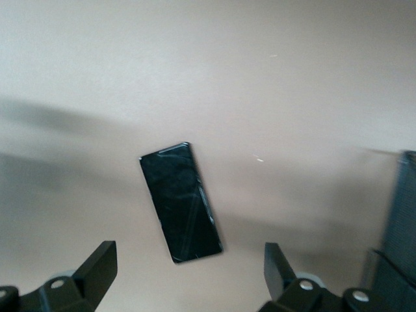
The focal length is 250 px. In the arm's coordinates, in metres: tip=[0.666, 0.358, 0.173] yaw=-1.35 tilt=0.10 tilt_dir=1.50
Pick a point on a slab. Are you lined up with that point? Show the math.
Slab: at (182, 201)
Going straight down, the gripper lands at: (213, 189)
Error right in the picture ≈ -0.043 m
Error up in the picture ≈ -0.016 m
Picture right, in the arm's axes = (cos(yaw), sin(yaw)) = (cos(-1.35), sin(-1.35)) = (0.219, -0.976)
Picture up, in the arm's axes = (-sin(yaw), cos(yaw)) = (0.976, 0.219)
Move = error right × picture right + error up × picture up = -0.043 × (0.219, -0.976) + (-0.016) × (0.976, 0.219) = (-0.025, 0.038) m
New position = tip + move = (0.666, 0.358) + (-0.025, 0.038) = (0.641, 0.396) m
Distance to move = √((-0.025)² + 0.038²) = 0.045 m
Lined up (within 0.02 m)? 0.045 ≥ 0.02, so no
